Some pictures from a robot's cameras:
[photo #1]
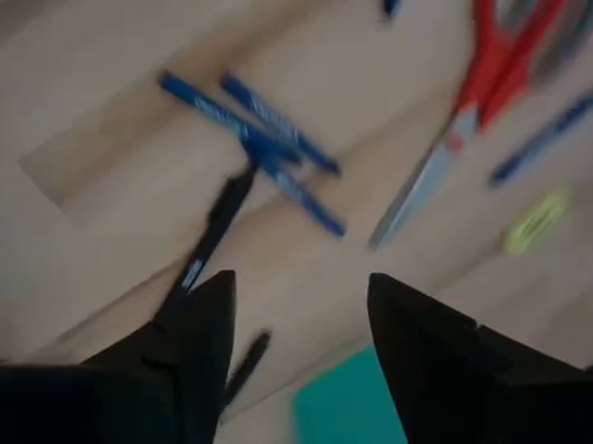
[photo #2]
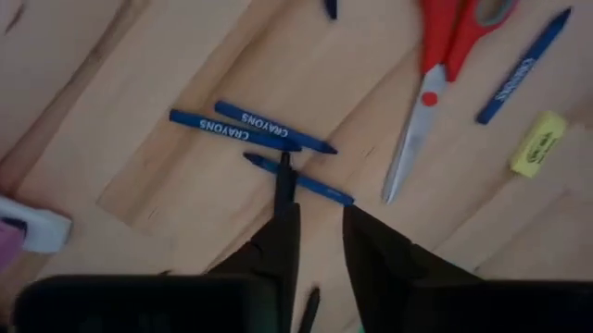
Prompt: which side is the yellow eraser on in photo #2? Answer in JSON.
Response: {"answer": "right"}

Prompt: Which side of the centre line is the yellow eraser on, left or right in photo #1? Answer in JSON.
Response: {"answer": "right"}

